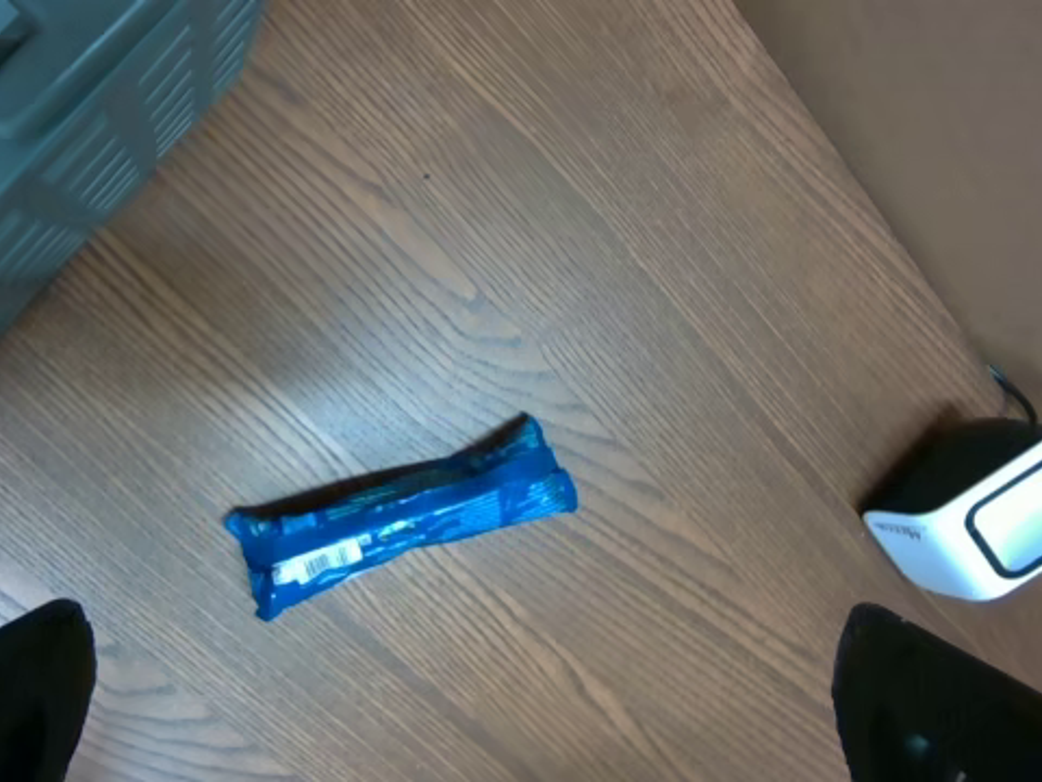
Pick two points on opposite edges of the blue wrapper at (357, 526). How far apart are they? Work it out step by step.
Physical size: about 18.1 cm
Opposite edges: (249, 566), (553, 456)
Size in pixels = sqrt((553 - 249)^2 + (566 - 456)^2) = 323 px
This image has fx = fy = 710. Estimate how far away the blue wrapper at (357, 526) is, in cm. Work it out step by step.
Distance = focal length * physical size / size in pixels = 710 * 18.1 / 323 = 39.8 cm
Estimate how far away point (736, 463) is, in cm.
48.5
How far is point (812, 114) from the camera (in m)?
0.476
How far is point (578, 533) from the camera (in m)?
0.456
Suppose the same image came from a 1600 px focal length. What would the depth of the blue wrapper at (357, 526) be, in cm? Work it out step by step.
Distance = focal length * physical size / size in pixels = 1600 * 18.1 / 323 = 89.7 cm
